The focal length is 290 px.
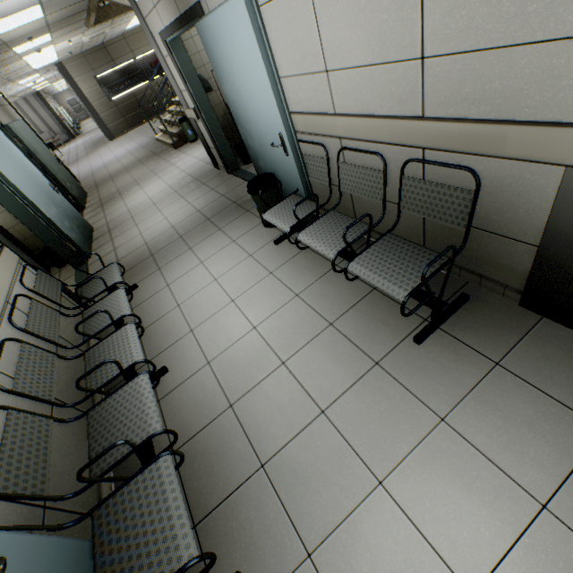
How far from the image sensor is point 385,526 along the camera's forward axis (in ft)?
4.66

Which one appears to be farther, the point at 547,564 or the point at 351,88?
the point at 351,88

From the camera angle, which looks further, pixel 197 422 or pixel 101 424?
pixel 197 422

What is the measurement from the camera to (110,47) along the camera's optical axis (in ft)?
42.4

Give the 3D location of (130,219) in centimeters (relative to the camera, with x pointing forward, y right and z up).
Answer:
(567, -309, 132)

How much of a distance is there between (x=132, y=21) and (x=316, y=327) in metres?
15.0

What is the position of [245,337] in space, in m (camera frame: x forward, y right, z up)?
(2.58, -0.37, -0.45)

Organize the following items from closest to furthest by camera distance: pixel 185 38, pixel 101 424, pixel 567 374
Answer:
pixel 567 374 → pixel 101 424 → pixel 185 38

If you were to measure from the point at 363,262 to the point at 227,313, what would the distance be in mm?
1460

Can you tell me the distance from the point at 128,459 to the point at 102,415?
50cm

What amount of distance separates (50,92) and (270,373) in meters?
38.6

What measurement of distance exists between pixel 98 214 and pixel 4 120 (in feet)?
9.12

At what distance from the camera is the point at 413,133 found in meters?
1.79

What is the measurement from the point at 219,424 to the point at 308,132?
259 centimetres

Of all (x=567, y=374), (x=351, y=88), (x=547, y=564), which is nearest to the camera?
(x=547, y=564)

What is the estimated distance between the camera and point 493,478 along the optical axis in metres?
1.41

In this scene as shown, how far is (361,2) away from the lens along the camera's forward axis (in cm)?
162

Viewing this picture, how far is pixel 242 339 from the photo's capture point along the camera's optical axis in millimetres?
2568

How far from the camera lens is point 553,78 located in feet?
3.86

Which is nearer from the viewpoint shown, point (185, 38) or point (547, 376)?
point (547, 376)

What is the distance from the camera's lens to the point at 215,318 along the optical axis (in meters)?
2.88

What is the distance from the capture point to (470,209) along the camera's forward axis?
1.69 m

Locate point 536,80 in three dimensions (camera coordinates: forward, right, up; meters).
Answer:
(1.22, 1.07, 0.88)
